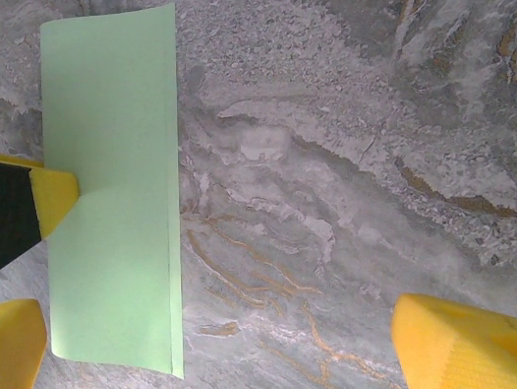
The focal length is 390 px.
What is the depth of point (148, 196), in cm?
21.2
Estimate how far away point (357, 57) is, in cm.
14.3
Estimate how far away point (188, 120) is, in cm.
19.3
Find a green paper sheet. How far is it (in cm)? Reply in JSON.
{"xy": [109, 65], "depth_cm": 22.8}
